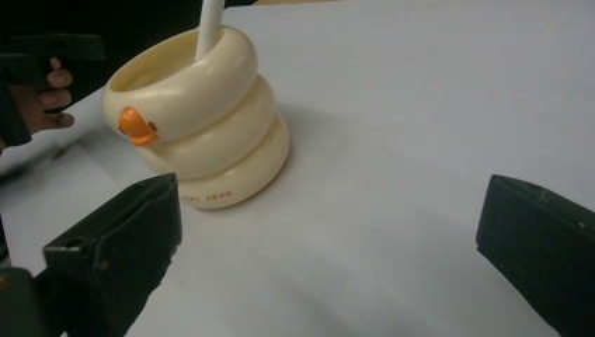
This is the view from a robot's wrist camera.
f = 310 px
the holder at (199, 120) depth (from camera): 6 in.
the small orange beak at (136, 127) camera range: 6 in.
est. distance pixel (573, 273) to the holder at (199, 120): 6 in.
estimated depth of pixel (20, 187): 14 in.
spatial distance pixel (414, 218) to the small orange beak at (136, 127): 6 in.
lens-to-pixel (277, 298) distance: 6 in.
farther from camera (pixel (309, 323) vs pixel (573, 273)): Pixel (309, 323).
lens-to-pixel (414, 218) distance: 7 in.
